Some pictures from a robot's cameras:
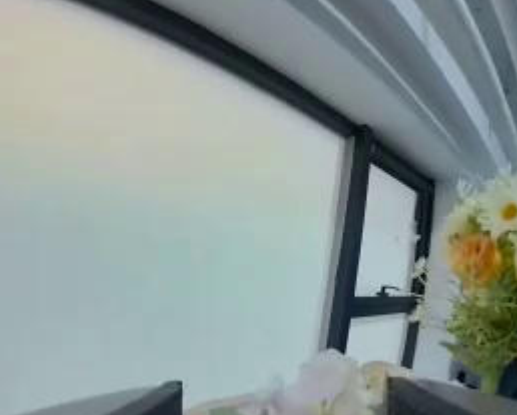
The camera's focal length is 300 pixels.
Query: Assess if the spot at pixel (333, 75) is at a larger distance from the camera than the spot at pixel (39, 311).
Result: yep
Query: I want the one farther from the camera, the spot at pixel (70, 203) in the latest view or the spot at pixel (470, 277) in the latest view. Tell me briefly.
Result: That's the spot at pixel (70, 203) in the latest view.
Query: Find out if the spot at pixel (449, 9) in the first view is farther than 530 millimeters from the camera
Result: yep
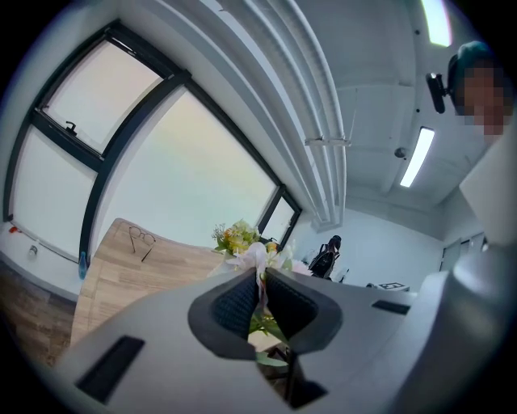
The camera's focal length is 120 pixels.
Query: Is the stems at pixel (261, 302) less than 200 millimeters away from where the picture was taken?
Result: yep
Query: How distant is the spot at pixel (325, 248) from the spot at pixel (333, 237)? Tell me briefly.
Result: Just about 257 millimeters.
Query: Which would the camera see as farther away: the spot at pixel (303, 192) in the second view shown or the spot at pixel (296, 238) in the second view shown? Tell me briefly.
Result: It would be the spot at pixel (296, 238) in the second view shown.
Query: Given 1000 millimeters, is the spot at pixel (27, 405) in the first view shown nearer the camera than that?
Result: yep
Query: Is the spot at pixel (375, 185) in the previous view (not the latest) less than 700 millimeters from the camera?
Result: nope
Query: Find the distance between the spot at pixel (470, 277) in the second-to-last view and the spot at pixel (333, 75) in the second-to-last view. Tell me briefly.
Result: Close to 1025 millimeters.
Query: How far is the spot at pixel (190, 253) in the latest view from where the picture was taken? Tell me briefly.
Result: 627 millimeters, roughly.
